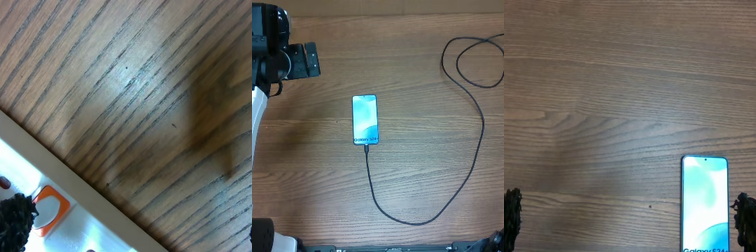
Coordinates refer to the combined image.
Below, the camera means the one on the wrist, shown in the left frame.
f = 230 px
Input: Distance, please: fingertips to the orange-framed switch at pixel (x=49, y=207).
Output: 48 mm, roughly.
